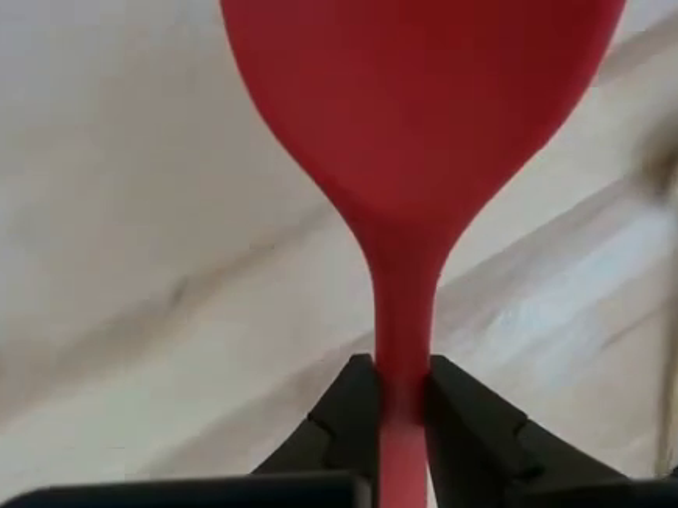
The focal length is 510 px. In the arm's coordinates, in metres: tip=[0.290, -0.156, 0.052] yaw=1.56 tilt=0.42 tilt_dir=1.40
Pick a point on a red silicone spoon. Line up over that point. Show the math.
Red silicone spoon: pixel (420, 94)
Where the gripper would land: (314, 281)
Gap right in the image ≈ -0.004 m
Gap up in the image ≈ 0.057 m
Image right, in the arm's axes = (cos(yaw), sin(yaw)) = (cos(1.56), sin(1.56)) = (0.011, 1.000)
Image up, in the arm's axes = (-sin(yaw), cos(yaw)) = (-1.000, 0.011)
Move = gap right × image right + gap up × image up = -0.004 × (0.011, 1.000) + 0.057 × (-1.000, 0.011) = (-0.057, -0.003) m
Goal = tip + move = (0.290, -0.156) + (-0.057, -0.003) = (0.233, -0.159) m
Distance to move = √((-0.057)² + (-0.003)²) = 0.057 m
Already lined up (within 0.02 m)? 0.057 ≥ 0.02, so no
